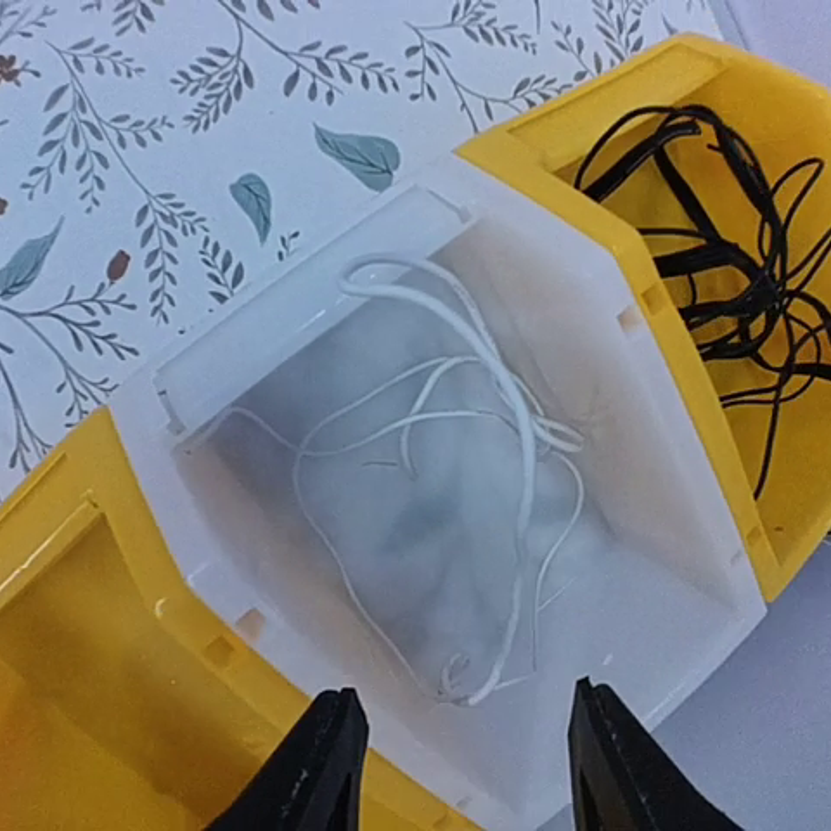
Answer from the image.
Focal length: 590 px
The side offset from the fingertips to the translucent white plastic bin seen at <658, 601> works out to 2.8 inches to the right.
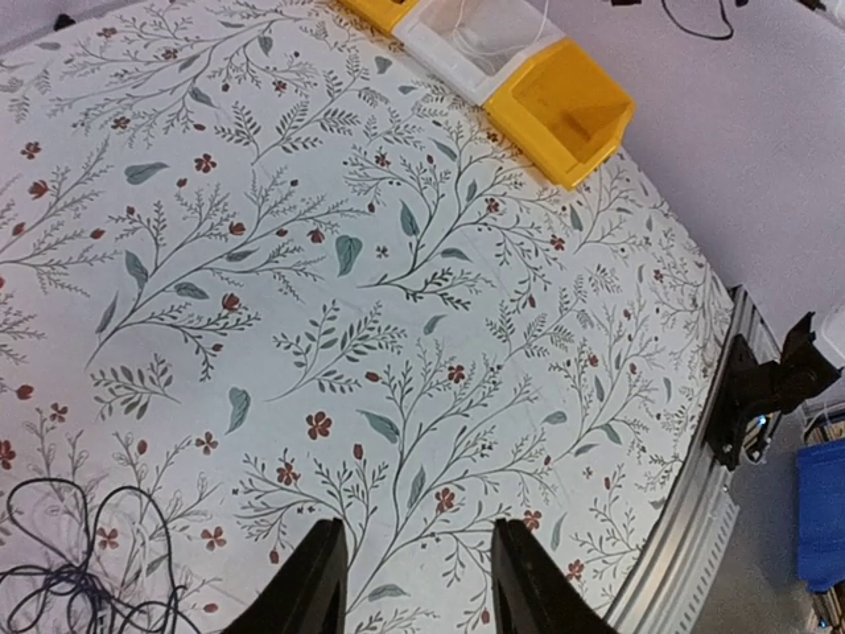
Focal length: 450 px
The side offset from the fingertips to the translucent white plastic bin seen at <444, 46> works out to 0.9 inches to the right.
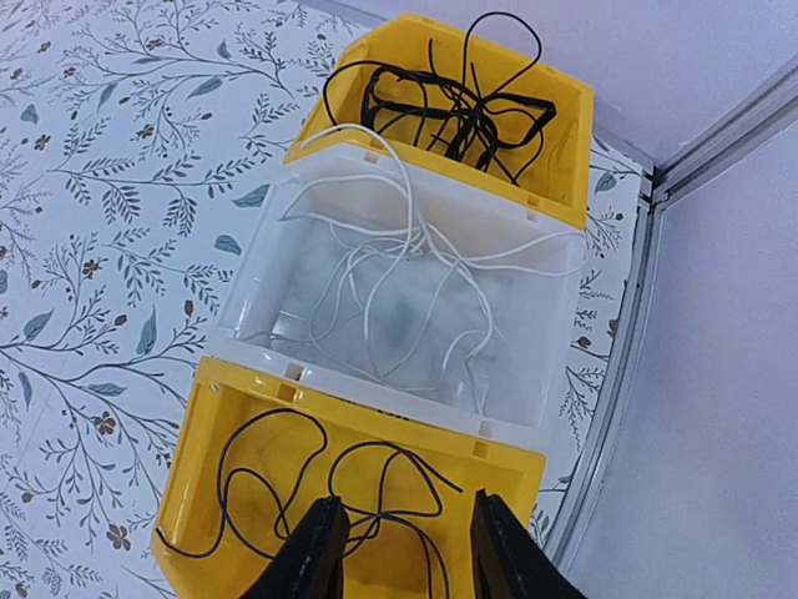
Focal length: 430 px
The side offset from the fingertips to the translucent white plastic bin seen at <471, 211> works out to 1.4 inches to the right.
